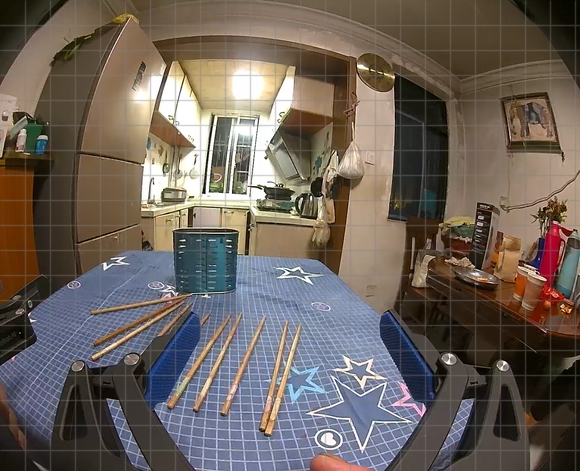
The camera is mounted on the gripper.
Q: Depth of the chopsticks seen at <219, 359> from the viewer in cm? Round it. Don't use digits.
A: Twenty-seven centimetres.
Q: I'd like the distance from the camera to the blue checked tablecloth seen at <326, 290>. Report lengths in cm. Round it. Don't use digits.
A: Fifty-seven centimetres.
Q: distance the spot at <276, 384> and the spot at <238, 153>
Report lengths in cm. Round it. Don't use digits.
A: Three hundred sixty-three centimetres.
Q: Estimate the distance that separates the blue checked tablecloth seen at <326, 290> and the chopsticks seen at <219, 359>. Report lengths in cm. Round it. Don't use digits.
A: Thirty-six centimetres.
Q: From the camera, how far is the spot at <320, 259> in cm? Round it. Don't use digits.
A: One hundred seventy-six centimetres.
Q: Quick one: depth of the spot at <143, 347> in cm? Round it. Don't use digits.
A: Twenty-six centimetres.
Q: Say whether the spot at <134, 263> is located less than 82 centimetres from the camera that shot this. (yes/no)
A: Yes.
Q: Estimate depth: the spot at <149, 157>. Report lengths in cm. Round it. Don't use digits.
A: Two hundred seventeen centimetres.
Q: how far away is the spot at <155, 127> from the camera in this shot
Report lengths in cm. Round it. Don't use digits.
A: One hundred eighty-four centimetres.
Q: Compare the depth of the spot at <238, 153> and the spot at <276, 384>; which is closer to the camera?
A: The spot at <276, 384>.
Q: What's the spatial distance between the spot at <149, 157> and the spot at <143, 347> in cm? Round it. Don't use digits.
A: Two hundred seventy-two centimetres.
